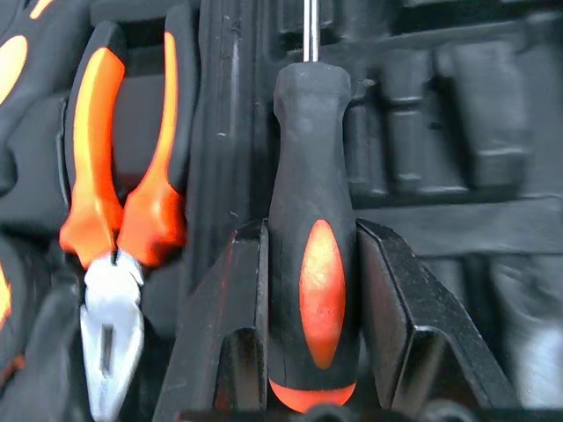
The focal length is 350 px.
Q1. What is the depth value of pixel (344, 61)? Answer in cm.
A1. Approximately 12.2 centimetres.

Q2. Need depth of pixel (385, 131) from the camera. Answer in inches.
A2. Its depth is about 4.4 inches.

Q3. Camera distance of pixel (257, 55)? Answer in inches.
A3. The camera is 5.0 inches from pixel (257, 55).

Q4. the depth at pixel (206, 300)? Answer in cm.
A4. I'd estimate 6.5 centimetres.

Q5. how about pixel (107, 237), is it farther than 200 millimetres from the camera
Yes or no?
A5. No

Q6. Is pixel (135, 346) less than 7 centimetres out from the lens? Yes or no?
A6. No

